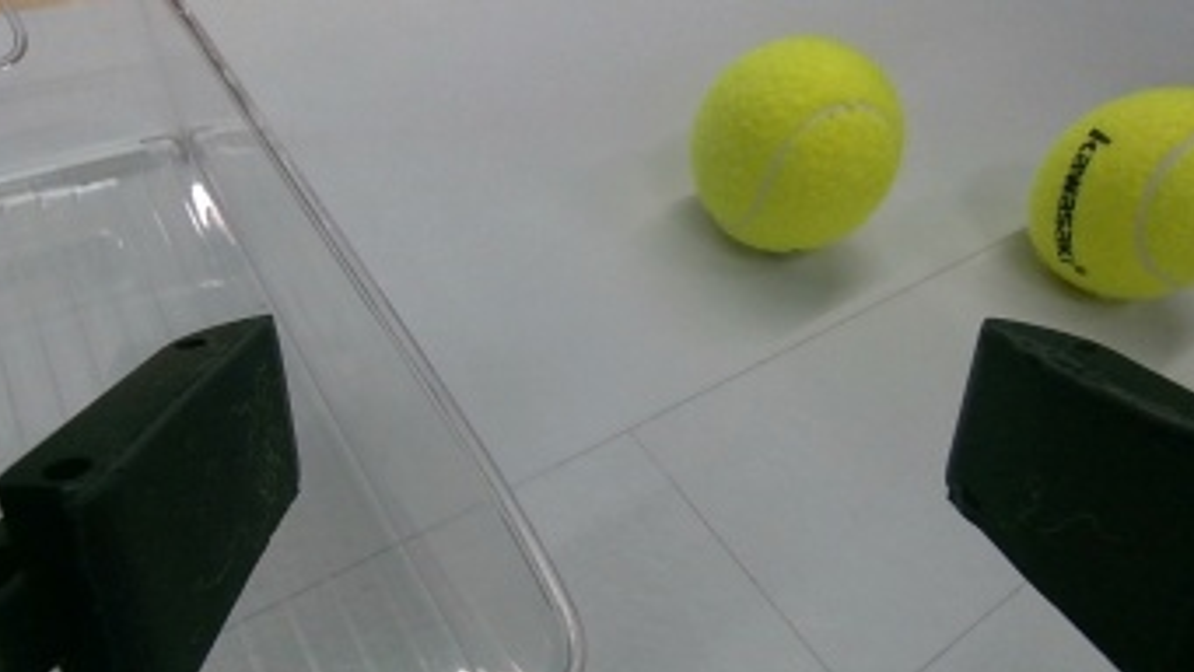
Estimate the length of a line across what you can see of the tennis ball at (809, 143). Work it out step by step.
Actual size ≈ 6.3 cm
Edge pixels: (691, 143), (901, 143)
Size in the image = 901 − 691 = 210 px
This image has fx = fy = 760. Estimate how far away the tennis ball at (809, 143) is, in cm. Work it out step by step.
Distance = focal length × actual size ÷ size in the image = 760 × 6.3 ÷ 210 = 22.8 cm
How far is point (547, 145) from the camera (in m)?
0.289
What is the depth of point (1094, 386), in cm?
7.4
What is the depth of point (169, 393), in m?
0.076
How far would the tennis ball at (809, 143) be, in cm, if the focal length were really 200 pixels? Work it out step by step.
Distance = focal length × actual size ÷ size in the image = 200 × 6.3 ÷ 210 = 6.0 cm
